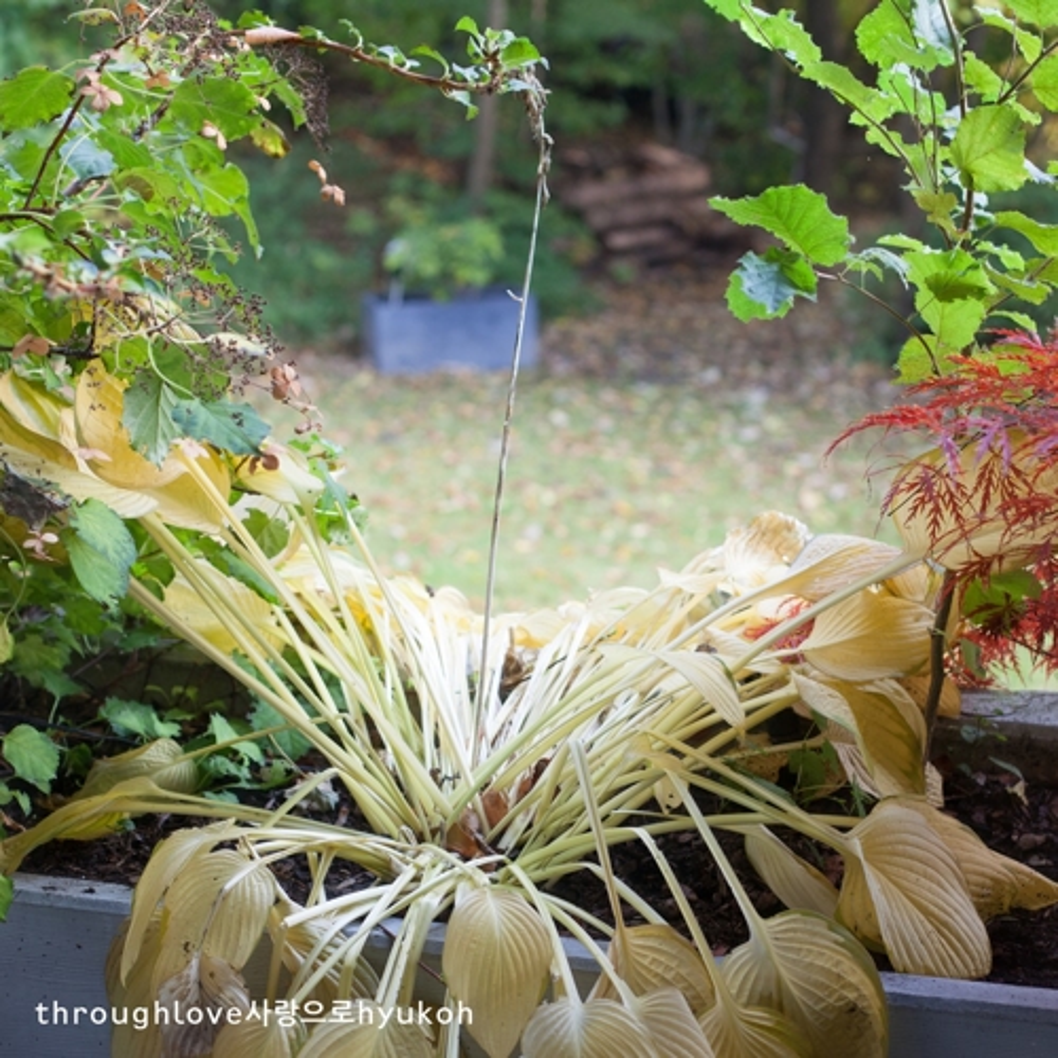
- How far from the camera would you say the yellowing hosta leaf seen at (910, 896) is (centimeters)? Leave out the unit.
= 169.6
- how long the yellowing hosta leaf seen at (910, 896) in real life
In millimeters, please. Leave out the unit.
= 155
